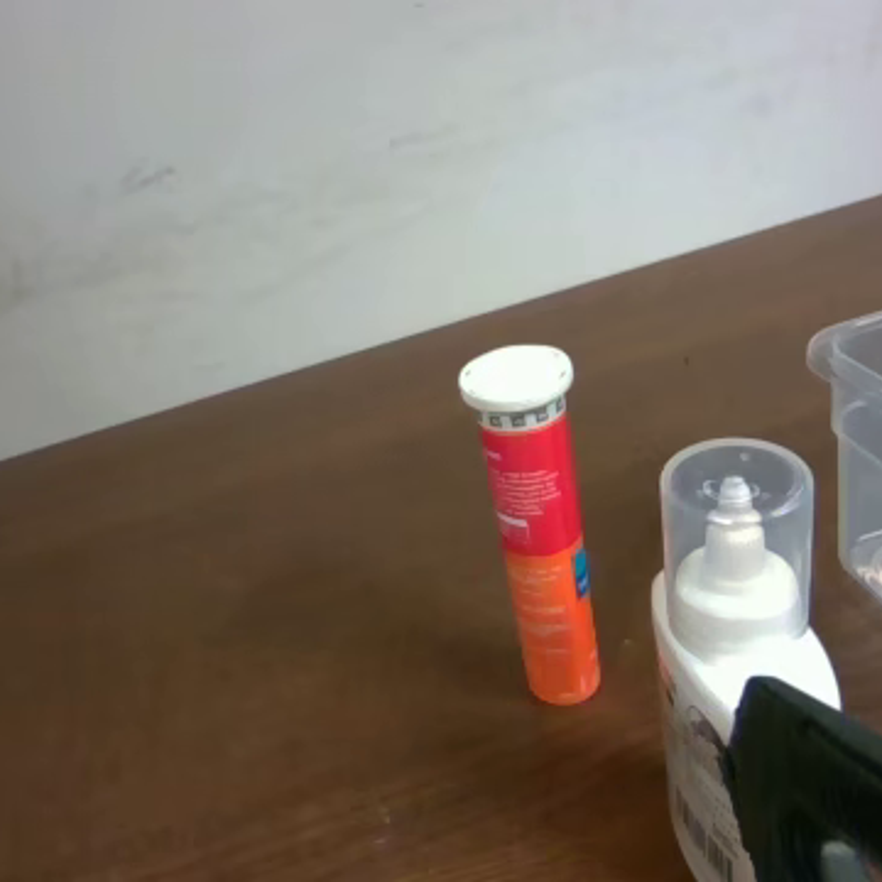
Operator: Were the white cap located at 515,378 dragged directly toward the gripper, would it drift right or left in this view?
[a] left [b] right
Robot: [a] left
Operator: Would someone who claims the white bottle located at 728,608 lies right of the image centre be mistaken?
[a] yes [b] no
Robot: [b] no
